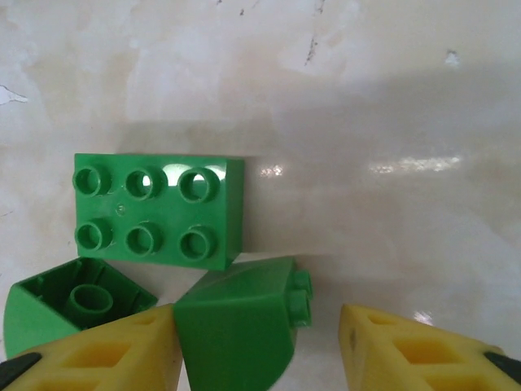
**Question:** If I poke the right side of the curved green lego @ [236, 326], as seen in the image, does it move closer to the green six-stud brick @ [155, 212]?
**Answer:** Yes.

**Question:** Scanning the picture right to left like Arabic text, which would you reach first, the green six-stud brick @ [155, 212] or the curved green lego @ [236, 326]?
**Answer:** The curved green lego.

